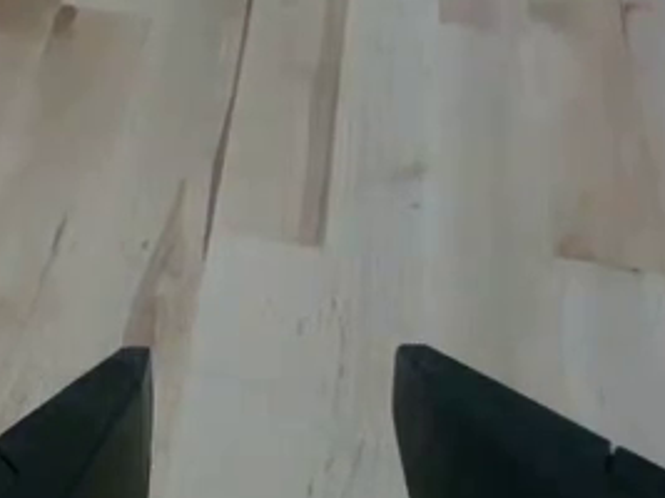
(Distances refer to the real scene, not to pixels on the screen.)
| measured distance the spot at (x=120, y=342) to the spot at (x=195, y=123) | 0.10 m |
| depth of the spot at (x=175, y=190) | 0.31 m |
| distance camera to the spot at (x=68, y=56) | 0.34 m |
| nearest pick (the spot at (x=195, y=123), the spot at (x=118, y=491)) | the spot at (x=118, y=491) |
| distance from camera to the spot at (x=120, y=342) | 0.27 m |
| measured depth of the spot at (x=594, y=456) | 0.08 m |
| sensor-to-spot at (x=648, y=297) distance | 0.32 m |
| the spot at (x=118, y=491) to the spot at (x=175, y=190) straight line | 0.24 m |
